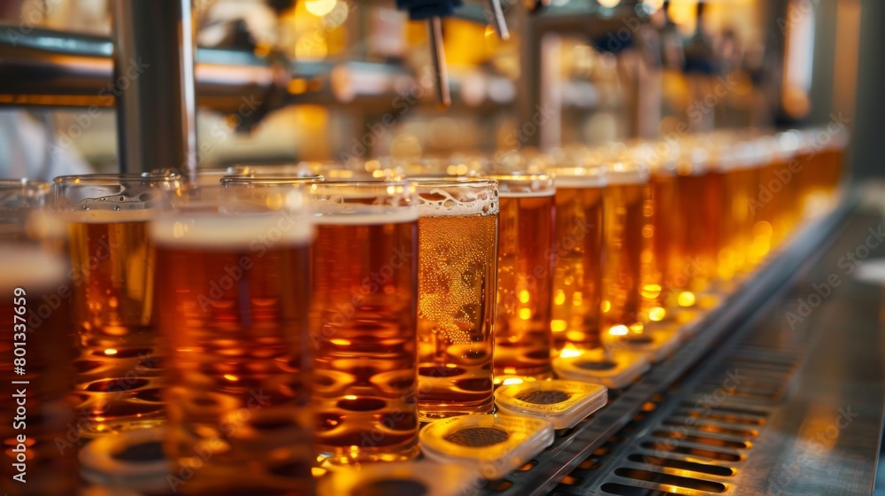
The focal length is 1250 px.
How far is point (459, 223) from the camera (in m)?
0.704
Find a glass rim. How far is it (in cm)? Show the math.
Pixel: (115, 178)
Edge pixels: (52, 180), (183, 176)
Apparent size = √((183 - 52)² + (180 - 176)²) = 131 px
Physical size ≈ 6.7 cm
Distance = focal length · physical size / apparent size = 1250 · 6.7 / 131 = 63.9 cm
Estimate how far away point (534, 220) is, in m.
0.783
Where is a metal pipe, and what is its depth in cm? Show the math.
Pixel: (439, 61)
Edge pixels: (434, 16), (445, 106)
Apparent size = √((445 - 434)² + (106 - 16)²) = 91 px
Physical size ≈ 7.0 cm
Distance = focal length · physical size / apparent size = 1250 · 7.0 / 91 = 96.2 cm
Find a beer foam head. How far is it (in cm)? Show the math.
Pixel: (231, 229)
Edge pixels: (150, 231), (312, 228)
Apparent size = √((312 - 150)² + (231 - 228)²) = 162 px
Physical size ≈ 7.1 cm
Distance = focal length · physical size / apparent size = 1250 · 7.1 / 162 = 54.8 cm
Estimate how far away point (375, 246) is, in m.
0.627
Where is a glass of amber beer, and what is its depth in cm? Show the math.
Pixel: (364, 321)
Edge pixels: (364, 183), (366, 460)
Apparent size = √((366 - 364)² + (460 - 183)²) = 277 px
Physical size ≈ 14.0 cm
Distance = focal length · physical size / apparent size = 1250 · 14.0 / 277 = 63.2 cm
